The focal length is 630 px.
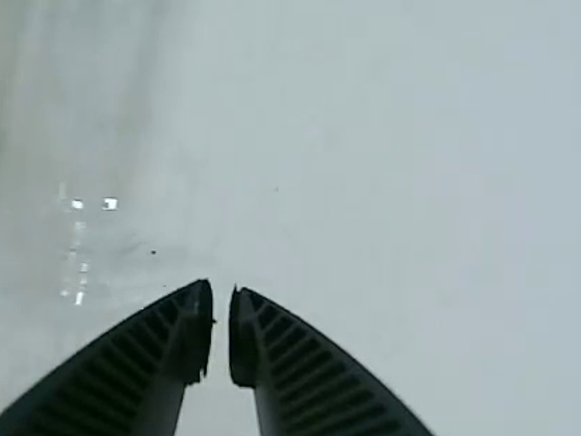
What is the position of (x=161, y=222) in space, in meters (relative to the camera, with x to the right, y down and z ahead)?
(-0.044, 0.002, 0.214)

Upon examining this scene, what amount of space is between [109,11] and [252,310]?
127 mm

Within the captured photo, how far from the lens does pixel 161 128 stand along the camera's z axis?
212 mm

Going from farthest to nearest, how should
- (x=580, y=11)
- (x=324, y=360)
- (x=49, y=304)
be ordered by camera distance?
1. (x=580, y=11)
2. (x=49, y=304)
3. (x=324, y=360)

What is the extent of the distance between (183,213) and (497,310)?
0.136 meters

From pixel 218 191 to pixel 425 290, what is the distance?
92 mm

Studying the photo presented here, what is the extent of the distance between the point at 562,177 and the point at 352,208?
98mm

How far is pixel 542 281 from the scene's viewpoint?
0.274 metres

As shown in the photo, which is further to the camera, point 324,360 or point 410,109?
point 410,109

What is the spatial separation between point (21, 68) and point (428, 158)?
0.151m

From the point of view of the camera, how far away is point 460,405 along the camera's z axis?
262mm

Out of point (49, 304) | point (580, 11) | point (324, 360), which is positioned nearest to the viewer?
point (324, 360)

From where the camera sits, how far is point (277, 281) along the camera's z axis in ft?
0.758

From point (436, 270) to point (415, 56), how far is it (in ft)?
0.274

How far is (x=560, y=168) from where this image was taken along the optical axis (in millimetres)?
275

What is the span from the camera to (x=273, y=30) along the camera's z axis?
225 mm

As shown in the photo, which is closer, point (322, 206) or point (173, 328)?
point (173, 328)

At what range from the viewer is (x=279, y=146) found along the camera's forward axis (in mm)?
229

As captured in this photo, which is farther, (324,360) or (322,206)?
(322,206)

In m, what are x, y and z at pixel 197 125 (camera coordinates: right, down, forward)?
(-0.032, -0.032, 0.217)

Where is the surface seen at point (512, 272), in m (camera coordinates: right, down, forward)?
(0.091, 0.022, 0.268)

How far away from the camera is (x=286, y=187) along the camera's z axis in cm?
23.0

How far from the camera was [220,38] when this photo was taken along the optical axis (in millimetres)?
218
